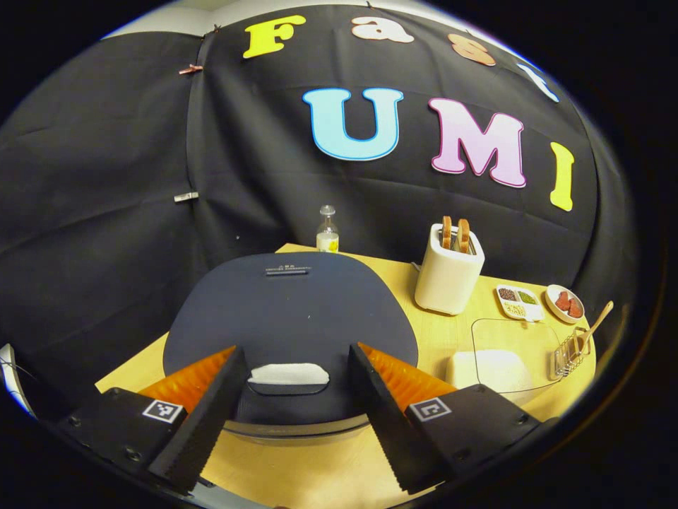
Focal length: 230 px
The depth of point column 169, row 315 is 26.5 in.
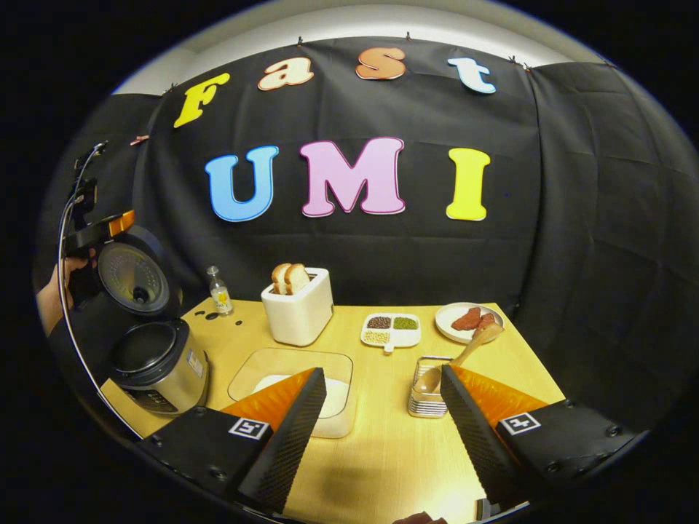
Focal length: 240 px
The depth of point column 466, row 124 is 26.2 in.
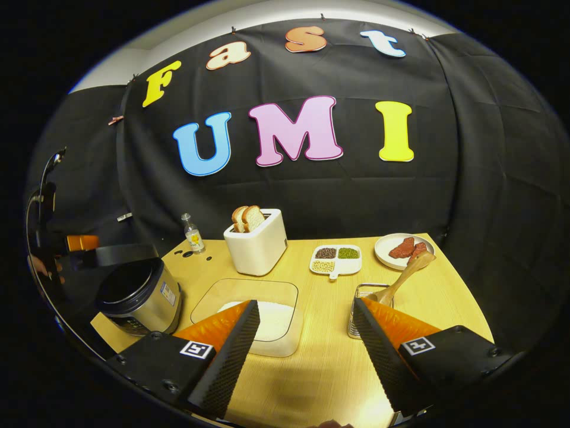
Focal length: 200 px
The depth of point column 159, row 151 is 34.9 in.
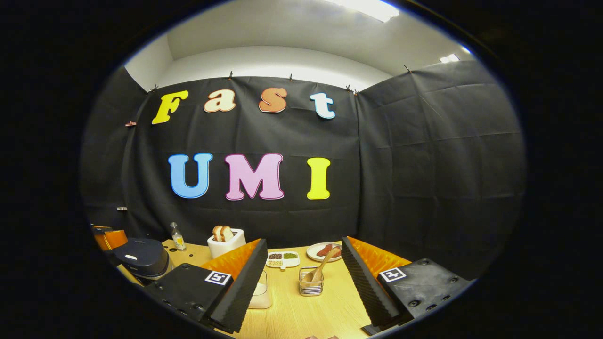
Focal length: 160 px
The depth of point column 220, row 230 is 21.5 in.
